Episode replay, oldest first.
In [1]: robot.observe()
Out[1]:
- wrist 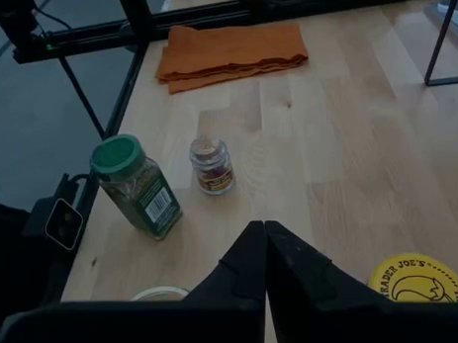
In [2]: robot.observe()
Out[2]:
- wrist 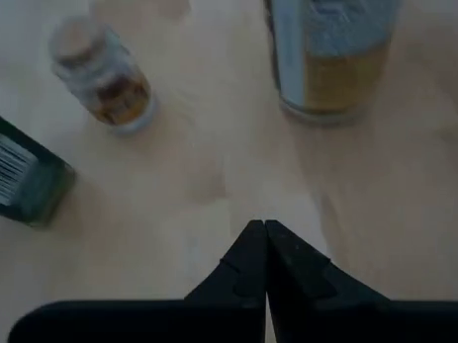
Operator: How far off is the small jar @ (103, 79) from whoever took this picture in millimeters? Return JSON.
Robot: {"estimate_mm": 172}
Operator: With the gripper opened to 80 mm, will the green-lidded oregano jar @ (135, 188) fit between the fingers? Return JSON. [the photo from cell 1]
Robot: {"estimate": true}
